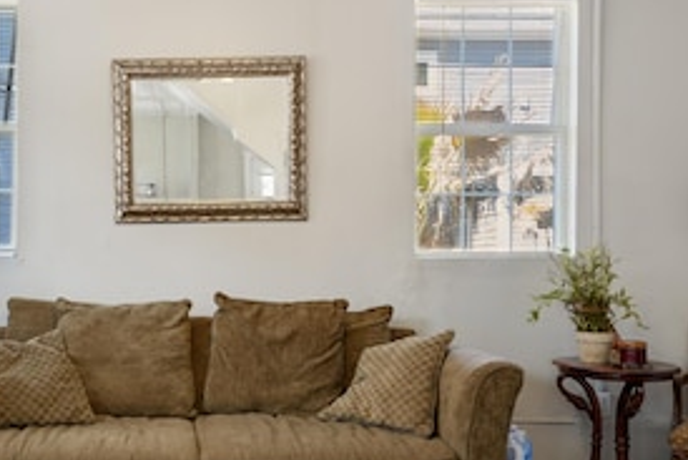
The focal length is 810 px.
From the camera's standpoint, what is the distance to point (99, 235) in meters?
3.79

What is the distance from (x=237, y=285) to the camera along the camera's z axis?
3889mm

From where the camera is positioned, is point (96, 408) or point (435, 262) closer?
point (96, 408)

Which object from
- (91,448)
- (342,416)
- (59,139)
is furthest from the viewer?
(59,139)

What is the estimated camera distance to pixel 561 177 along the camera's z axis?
4327mm

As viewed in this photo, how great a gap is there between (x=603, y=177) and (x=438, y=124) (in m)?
0.84

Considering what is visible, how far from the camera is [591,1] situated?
434 centimetres

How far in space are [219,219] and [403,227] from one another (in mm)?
893

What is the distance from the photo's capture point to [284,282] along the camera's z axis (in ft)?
12.9

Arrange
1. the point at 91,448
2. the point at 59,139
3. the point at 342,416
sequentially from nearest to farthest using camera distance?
the point at 91,448 < the point at 342,416 < the point at 59,139

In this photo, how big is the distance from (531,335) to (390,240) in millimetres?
837

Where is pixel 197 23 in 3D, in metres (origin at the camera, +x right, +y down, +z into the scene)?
(-0.72, -0.98, 3.96)

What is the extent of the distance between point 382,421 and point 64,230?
5.90 feet

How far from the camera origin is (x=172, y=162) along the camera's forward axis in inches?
152

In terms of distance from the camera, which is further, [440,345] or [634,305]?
[634,305]

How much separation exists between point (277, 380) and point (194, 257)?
824 millimetres

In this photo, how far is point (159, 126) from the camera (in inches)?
152

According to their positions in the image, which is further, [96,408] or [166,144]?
[166,144]

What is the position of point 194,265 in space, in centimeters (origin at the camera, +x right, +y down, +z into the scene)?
(-73, 17, 386)

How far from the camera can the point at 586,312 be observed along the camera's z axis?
12.5 ft

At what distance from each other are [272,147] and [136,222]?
0.75m

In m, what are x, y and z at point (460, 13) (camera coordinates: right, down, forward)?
(0.54, -1.05, 4.29)

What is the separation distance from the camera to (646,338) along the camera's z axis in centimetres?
422
